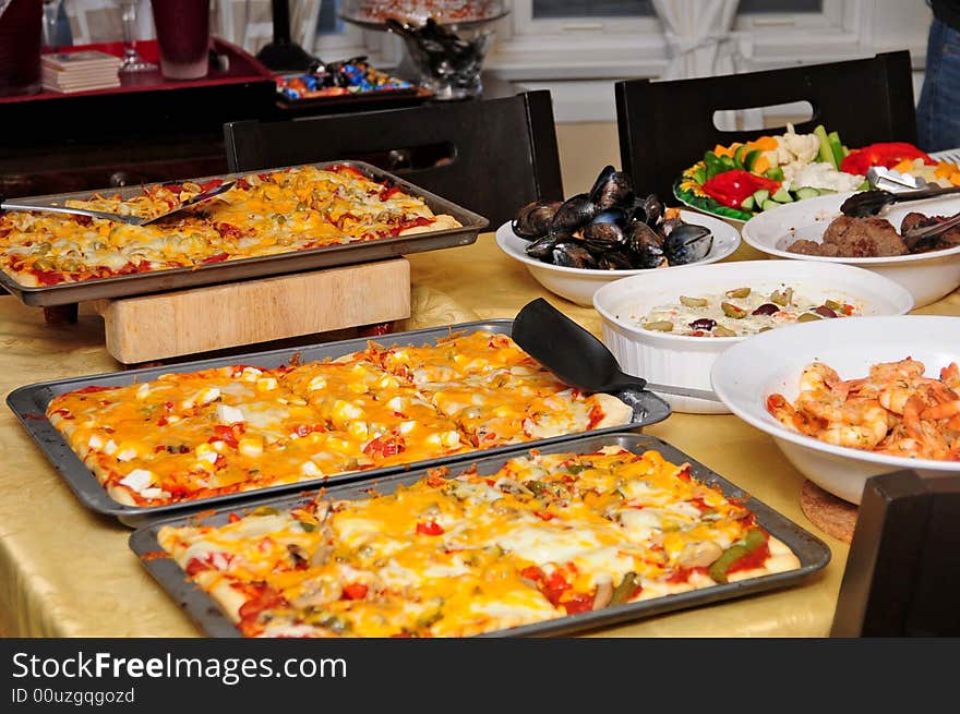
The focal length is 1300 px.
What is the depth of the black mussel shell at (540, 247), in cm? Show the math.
Edges: (548, 235), (536, 259)
Physical size ≈ 4.1 cm
Apparent size = √((548 − 536)² + (259 − 235)²) = 27 px
Depth = focal length × physical size ÷ apparent size = 1300 × 4.1 ÷ 27 = 197.4 cm
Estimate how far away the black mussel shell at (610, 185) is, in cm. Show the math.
Edges: (610, 165), (610, 209)
Physical size ≈ 6.6 cm
Apparent size = 209 − 165 = 44 px
Depth = focal length × physical size ÷ apparent size = 1300 × 6.6 ÷ 44 = 195.0 cm
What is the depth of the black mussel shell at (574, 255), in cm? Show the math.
Edges: (552, 253), (594, 259)
Physical size ≈ 6.3 cm
Apparent size = √((594 − 552)² + (259 − 253)²) = 42 px
Depth = focal length × physical size ÷ apparent size = 1300 × 6.3 ÷ 42 = 195.0 cm
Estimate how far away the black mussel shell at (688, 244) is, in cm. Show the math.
Edges: (663, 243), (713, 243)
Physical size ≈ 7.3 cm
Apparent size = 713 − 663 = 50 px
Depth = focal length × physical size ÷ apparent size = 1300 × 7.3 ÷ 50 = 189.8 cm
